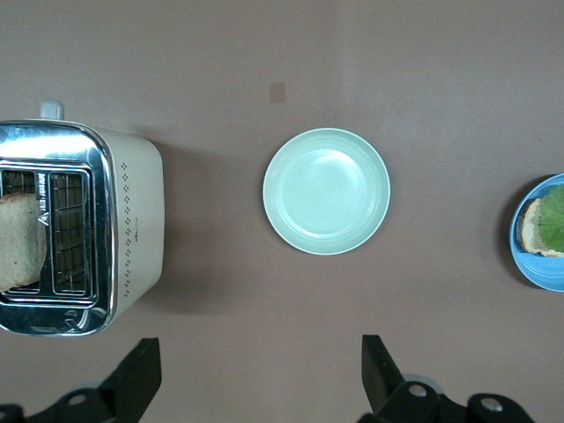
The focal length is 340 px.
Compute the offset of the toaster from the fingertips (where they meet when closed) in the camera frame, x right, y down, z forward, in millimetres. (-197, -101, 205)
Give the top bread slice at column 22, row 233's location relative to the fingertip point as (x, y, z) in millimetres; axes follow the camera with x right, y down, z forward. (-279, -43, 208)
